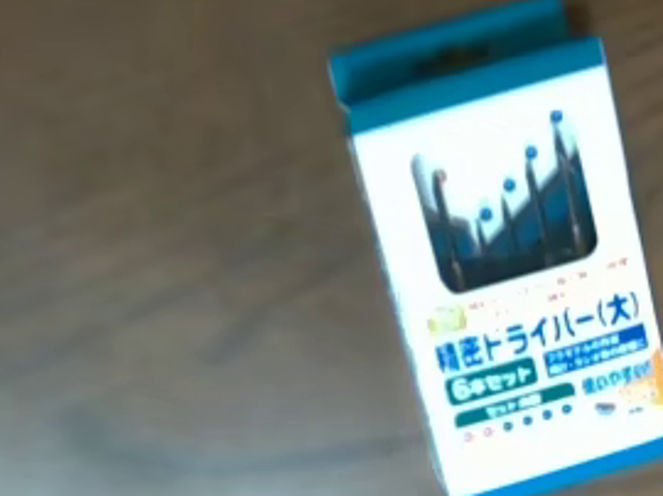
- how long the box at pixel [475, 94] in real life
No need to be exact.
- 15 centimetres
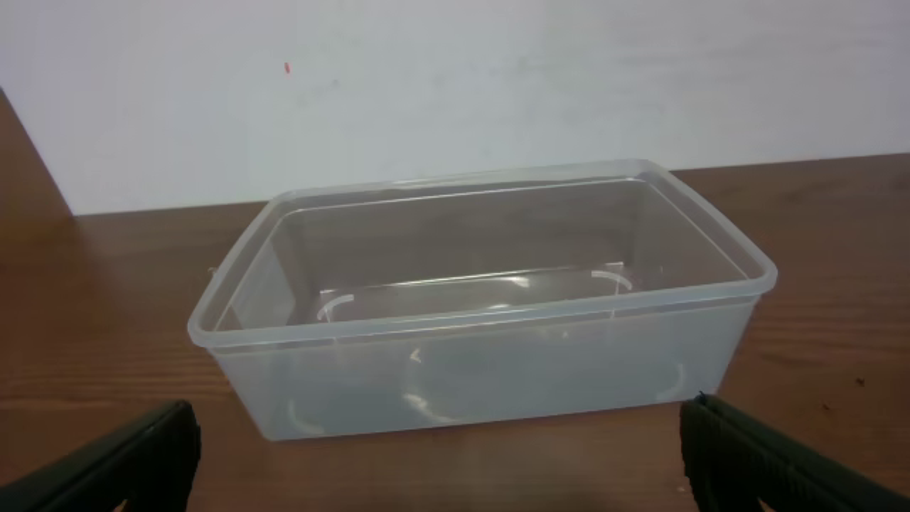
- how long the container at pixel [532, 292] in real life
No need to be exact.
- 31 centimetres
